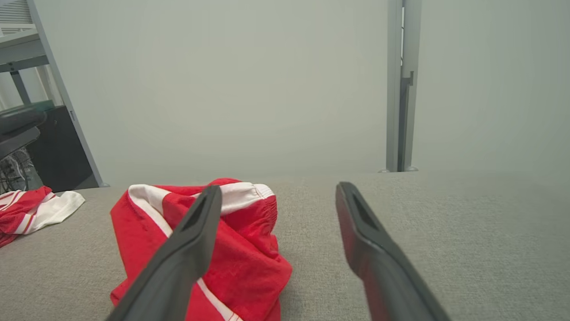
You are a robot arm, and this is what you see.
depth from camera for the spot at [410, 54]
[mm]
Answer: 700 millimeters
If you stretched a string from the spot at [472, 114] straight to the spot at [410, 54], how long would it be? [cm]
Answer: 22.0 centimeters
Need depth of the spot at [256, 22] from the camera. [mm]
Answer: 713 millimeters
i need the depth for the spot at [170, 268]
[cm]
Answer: 6.9 centimeters
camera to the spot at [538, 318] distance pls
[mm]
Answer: 224 millimeters
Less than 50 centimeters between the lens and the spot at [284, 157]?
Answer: no
